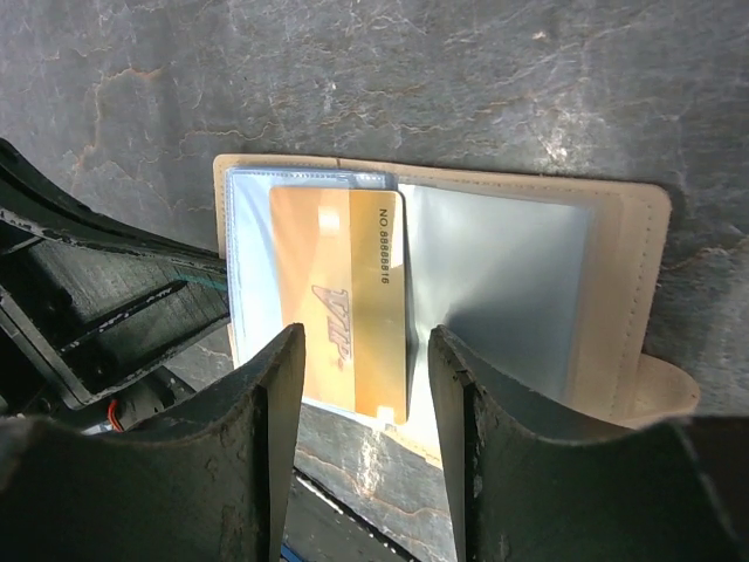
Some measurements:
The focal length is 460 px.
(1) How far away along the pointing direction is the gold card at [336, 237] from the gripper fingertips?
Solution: 1.2 in.
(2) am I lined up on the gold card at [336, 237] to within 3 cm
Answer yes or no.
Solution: Yes.
